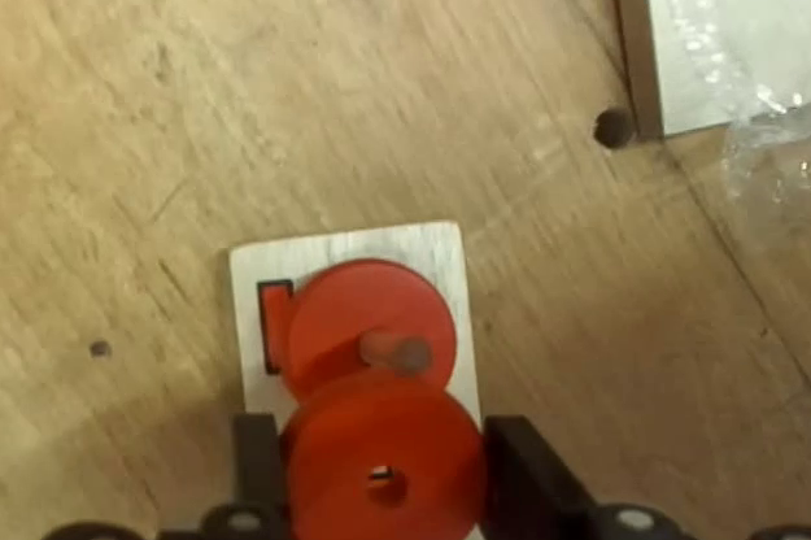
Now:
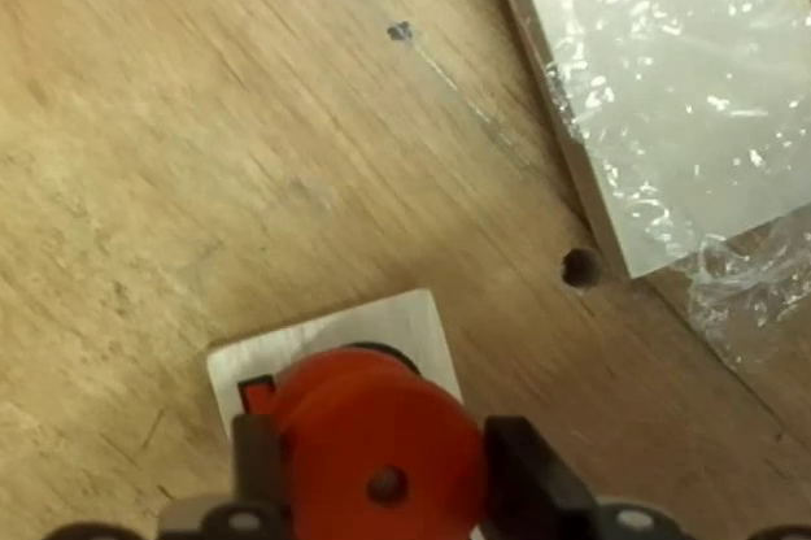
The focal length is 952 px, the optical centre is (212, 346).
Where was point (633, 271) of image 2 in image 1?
[668, 127]
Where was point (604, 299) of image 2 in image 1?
[628, 163]
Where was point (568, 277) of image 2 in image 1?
[599, 135]
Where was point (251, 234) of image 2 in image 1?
[305, 26]
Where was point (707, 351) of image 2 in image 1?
[713, 231]
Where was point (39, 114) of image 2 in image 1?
out of view
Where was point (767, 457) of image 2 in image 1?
[750, 349]
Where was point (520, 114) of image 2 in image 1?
out of view
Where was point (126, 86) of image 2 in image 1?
out of view
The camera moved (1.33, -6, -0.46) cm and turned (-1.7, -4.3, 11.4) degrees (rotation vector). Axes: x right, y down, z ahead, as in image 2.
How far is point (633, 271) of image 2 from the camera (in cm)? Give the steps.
Same point in image 1: (668, 127)
Lens distortion: small
Corrected for the turn = (668, 127) rotated by (1.7, 4.3, -11.4) degrees = (705, -9)
Disparity in y = -9 - 271 = -280 px
Pixels from centre = -9 - 346 = -355 px
Depth = (focal length × move down - pixels from centre × move ahead) / disparity = (952 × (-6) - (-355) × (-0.46)) / (-280) = (-5712 - 163.3) / (-280) = -5875.3 / (-280) = 21.0 cm
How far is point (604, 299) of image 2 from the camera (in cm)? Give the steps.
Same point in image 1: (628, 163)
Lens distortion: small
Corrected for the turn = (628, 163) rotated by (1.7, 4.3, -11.4) degrees = (669, 37)
Disparity in y = 37 - 299 = -262 px
Pixels from centre = 37 - 346 = -309 px
Depth = (focal length × move down - pixels from centre × move ahead) / disparity = (952 × (-6) - (-309) × (-0.46)) / (-262) = (-5712 - 142.14) / (-262) = -5854.14 / (-262) = 22.3 cm
